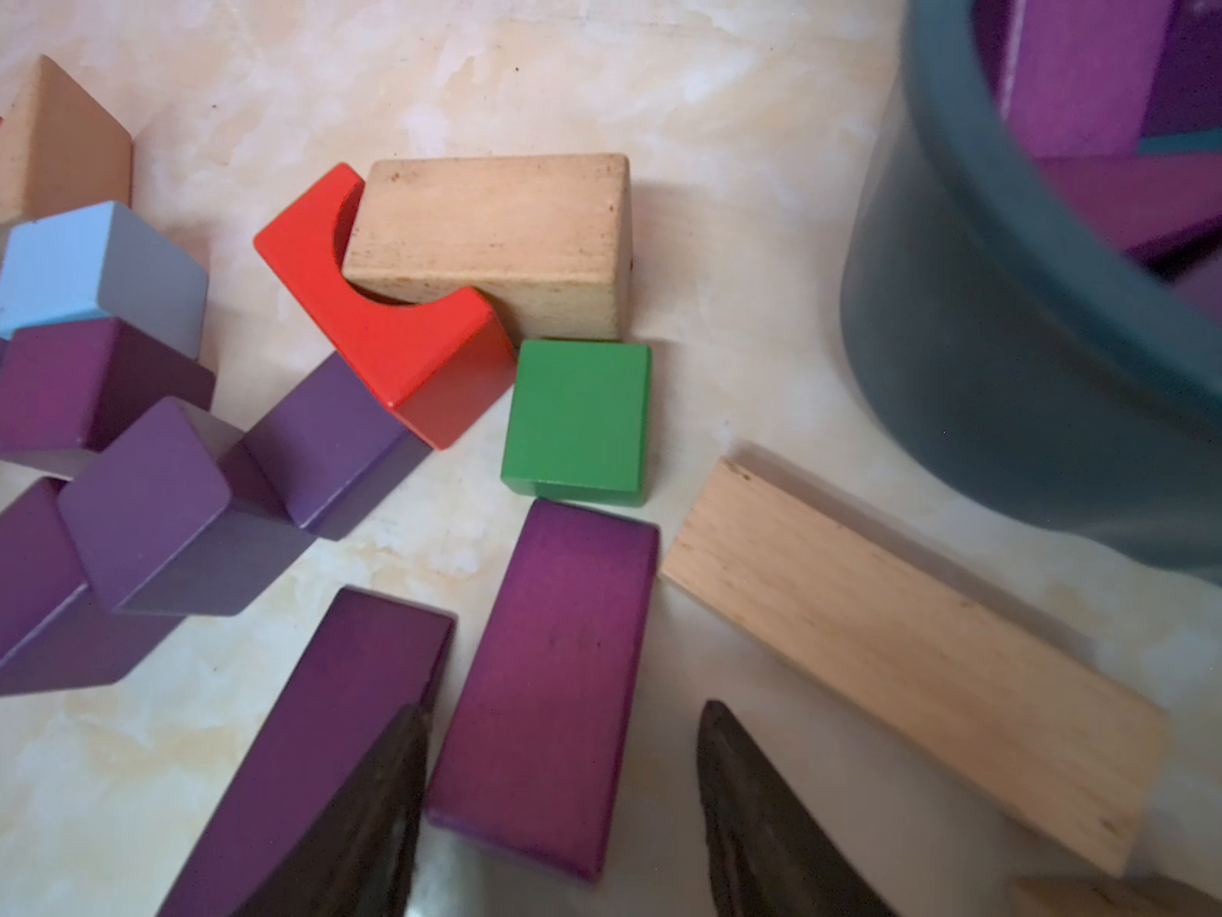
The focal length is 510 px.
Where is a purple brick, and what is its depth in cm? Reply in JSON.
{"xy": [524, 785], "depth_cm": 8.7}
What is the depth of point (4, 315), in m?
0.122
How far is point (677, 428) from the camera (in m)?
0.118
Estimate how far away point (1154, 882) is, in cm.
8.3
